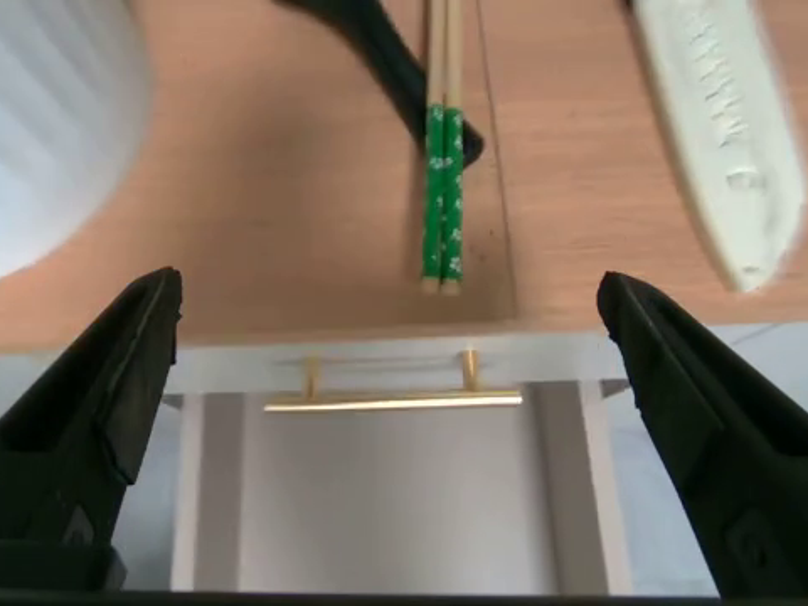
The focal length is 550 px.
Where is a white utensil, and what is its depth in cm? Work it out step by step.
Position in the image: (726, 135)
Edges: (667, 152), (789, 115)
Span in pixels = √((789 − 667)² + (152 − 115)²) = 127 px
True span ≈ 5.7 cm
Distance = focal length × true span ÷ span in pixels = 550 × 5.7 ÷ 127 = 24.7 cm
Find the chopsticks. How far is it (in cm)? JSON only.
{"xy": [441, 186], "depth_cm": 22.4}
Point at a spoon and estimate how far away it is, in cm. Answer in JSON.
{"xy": [386, 64], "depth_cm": 24.4}
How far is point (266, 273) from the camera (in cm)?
23.0
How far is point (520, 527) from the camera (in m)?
0.571
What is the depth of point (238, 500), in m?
0.549
